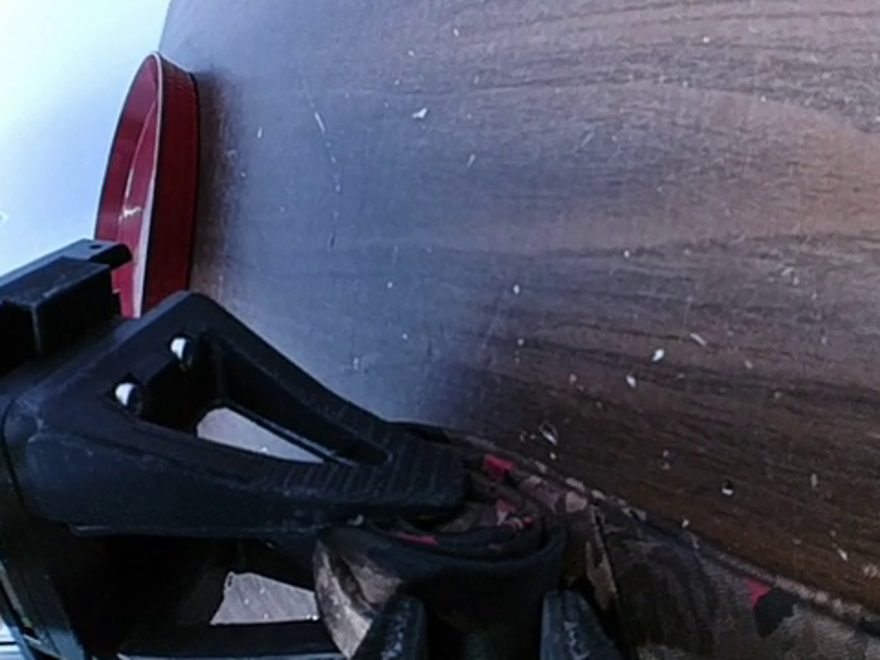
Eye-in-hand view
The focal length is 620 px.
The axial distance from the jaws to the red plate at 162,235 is 8.6 inches.
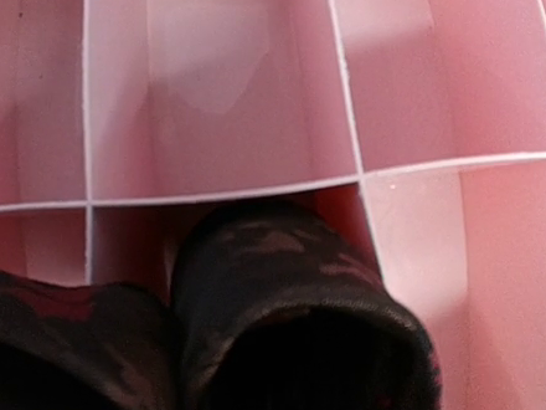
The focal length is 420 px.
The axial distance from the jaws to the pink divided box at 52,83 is 3.7 inches.
